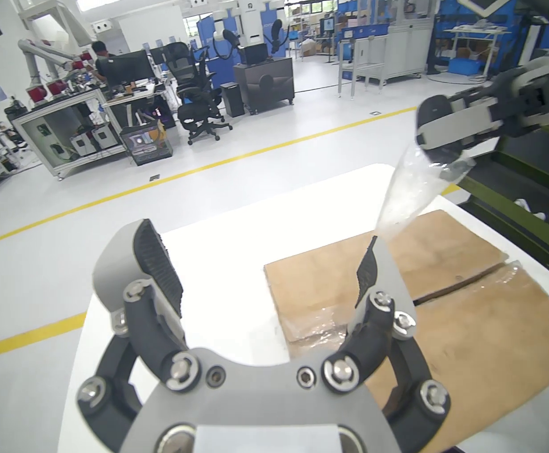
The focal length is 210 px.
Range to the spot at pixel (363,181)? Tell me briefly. The spot at pixel (363,181) has a depth from the camera of 718 mm.
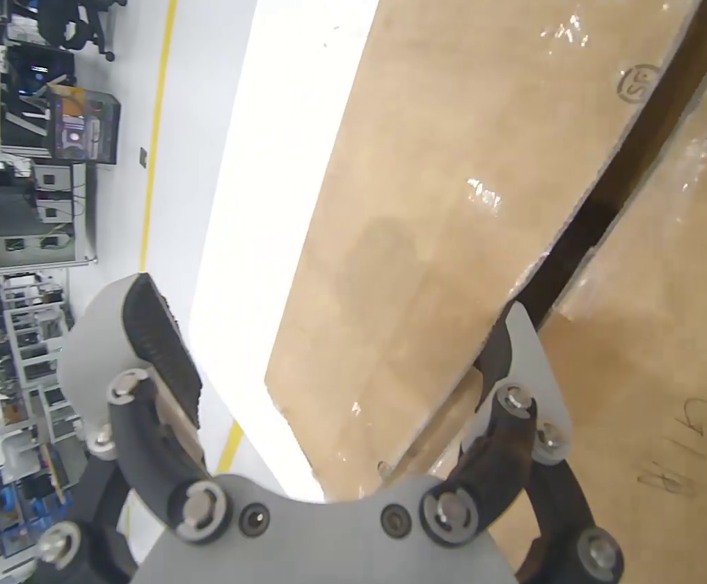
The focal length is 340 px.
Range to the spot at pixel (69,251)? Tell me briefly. The spot at pixel (69,251) has a depth from the camera of 2957 mm.
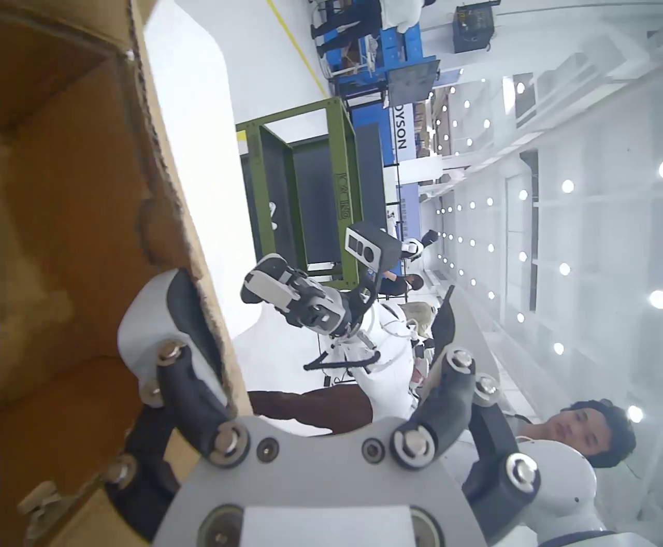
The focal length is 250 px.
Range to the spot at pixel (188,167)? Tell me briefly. The spot at pixel (188,167) has a depth from the camera of 404 mm.
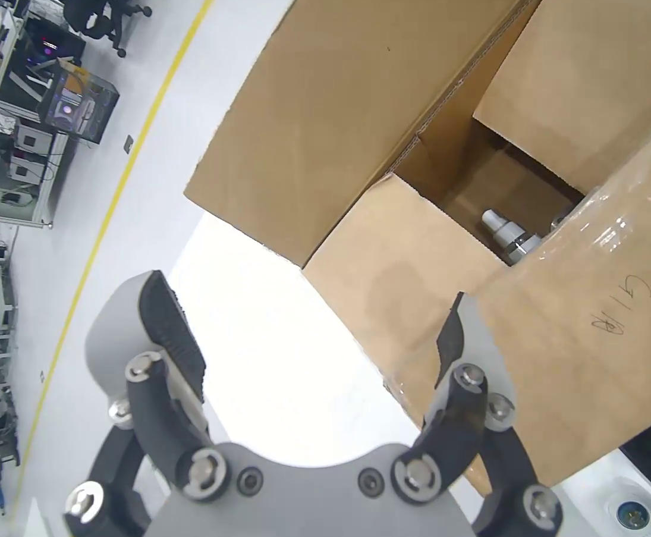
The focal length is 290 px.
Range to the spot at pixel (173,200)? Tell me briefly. The spot at pixel (173,200) has a depth from the camera of 1695 mm.
